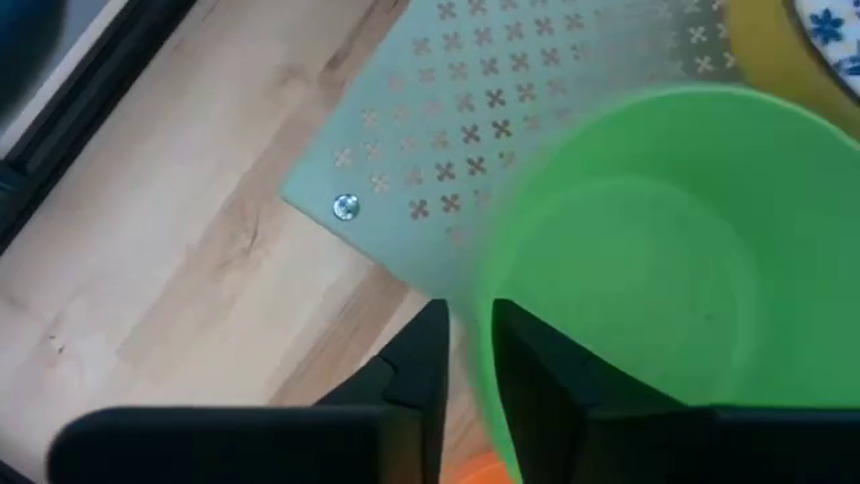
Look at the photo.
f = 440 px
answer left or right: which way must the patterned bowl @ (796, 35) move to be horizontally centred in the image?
left
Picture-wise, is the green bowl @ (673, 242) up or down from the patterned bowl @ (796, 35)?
down
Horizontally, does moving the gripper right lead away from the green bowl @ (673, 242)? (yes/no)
No.
